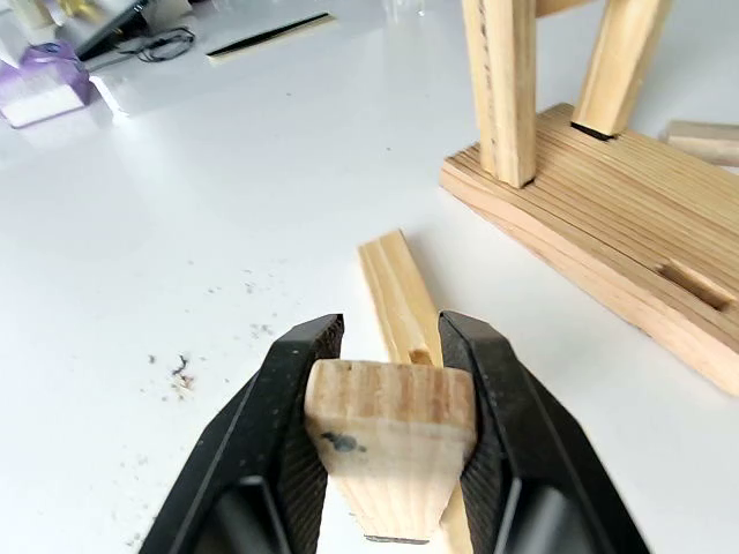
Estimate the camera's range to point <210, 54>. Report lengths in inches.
20.9 inches
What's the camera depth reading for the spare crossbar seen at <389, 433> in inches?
2.5 inches
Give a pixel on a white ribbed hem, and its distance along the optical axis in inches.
I don't see any white ribbed hem in this image.
